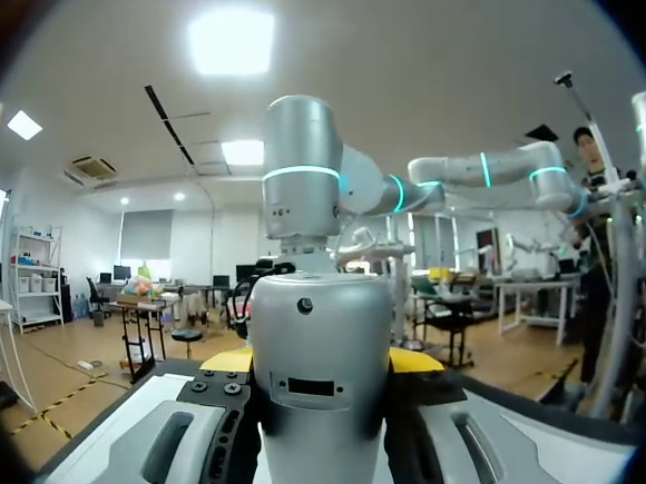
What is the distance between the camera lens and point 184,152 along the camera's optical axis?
2702 mm

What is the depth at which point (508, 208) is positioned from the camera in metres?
3.935

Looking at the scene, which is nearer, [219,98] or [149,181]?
[219,98]

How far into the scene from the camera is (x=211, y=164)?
3.182 m

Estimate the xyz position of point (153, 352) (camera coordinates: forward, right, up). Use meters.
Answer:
(1.828, -1.820, -1.158)

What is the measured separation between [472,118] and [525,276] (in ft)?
8.648

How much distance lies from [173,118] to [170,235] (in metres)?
3.052

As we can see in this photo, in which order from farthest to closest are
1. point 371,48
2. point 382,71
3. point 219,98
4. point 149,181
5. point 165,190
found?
1. point 165,190
2. point 149,181
3. point 219,98
4. point 382,71
5. point 371,48

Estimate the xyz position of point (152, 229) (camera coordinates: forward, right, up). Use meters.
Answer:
(4.120, -3.687, 0.291)

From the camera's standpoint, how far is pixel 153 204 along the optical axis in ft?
13.347

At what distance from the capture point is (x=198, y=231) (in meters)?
4.436

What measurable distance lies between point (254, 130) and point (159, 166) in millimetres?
1757

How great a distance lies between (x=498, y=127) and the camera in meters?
2.071

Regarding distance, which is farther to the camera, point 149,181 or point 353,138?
point 149,181

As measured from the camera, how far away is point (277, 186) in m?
0.265

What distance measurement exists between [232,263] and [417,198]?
4.500 m

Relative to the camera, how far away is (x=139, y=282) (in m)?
1.519

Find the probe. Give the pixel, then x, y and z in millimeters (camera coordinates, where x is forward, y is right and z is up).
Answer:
[321, 386], at (65, -1, -46)
